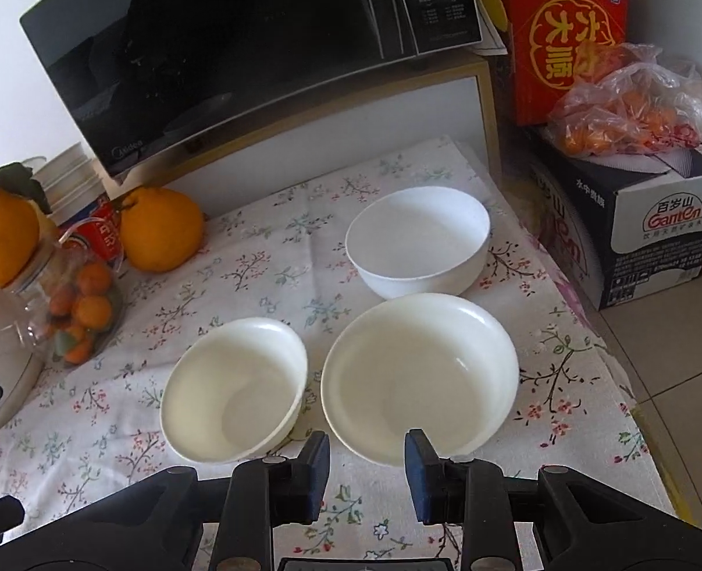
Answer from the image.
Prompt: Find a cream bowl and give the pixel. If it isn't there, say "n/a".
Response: x=237, y=387

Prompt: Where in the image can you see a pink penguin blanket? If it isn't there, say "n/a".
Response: n/a

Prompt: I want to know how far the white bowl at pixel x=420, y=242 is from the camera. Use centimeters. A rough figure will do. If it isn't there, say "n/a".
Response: 37 cm, roughly.

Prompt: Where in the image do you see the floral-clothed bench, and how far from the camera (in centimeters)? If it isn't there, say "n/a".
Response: x=251, y=283, 41 cm

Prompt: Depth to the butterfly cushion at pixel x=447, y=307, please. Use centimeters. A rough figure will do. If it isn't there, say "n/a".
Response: n/a

